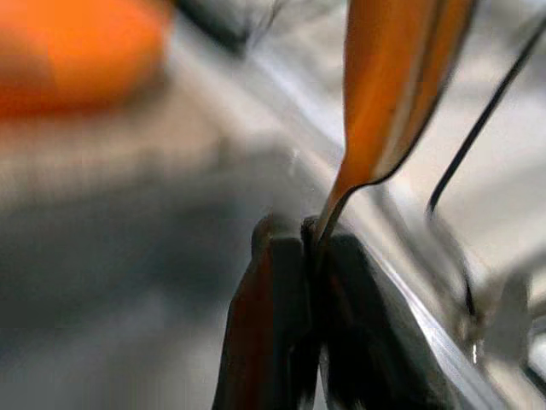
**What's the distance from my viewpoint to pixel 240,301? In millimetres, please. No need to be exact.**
Estimated at 64 millimeters.

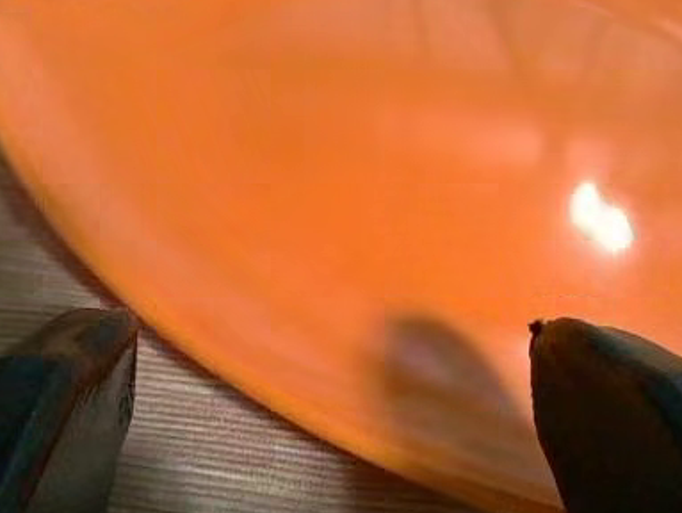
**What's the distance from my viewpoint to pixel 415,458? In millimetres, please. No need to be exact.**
Estimated at 105 millimeters.

